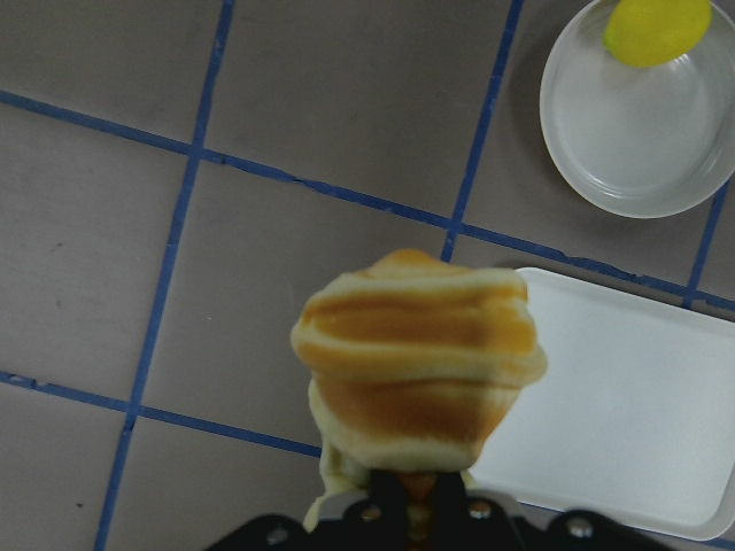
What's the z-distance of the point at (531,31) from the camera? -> 470 millimeters or so.
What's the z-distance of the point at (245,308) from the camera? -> 483 millimeters or so.
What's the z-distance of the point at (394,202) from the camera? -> 481 millimeters or so.
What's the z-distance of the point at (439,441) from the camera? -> 121 millimeters or so.
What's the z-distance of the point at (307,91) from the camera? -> 463 millimeters or so.
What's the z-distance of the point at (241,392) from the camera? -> 492 millimeters or so.
